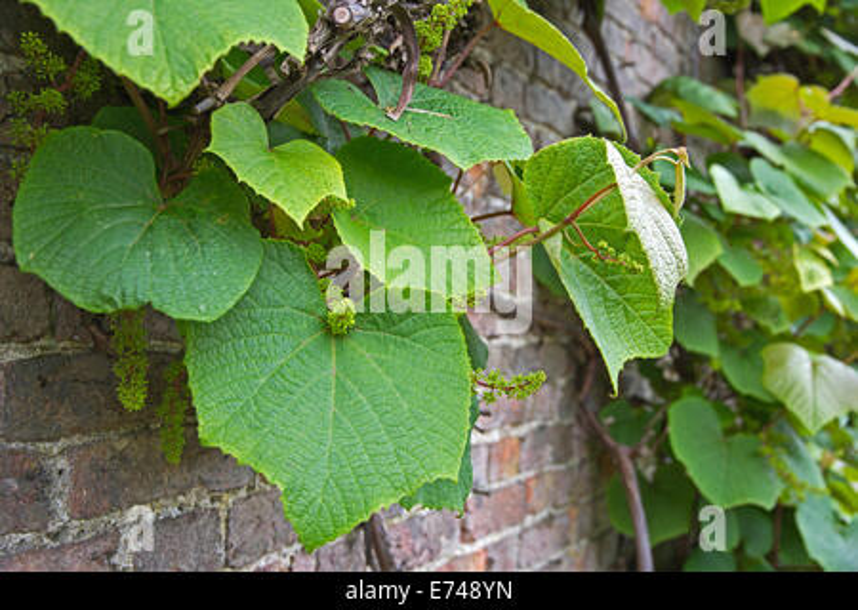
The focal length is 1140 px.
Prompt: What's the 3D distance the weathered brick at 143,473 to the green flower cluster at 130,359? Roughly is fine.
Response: approx. 16 cm

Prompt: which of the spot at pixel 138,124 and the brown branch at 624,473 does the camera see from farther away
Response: the brown branch at 624,473

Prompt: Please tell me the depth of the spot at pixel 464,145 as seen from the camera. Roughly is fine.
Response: approx. 105 cm

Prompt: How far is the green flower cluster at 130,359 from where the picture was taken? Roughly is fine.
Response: approx. 108 cm

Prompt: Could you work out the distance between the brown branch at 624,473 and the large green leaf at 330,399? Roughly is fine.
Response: approx. 97 cm

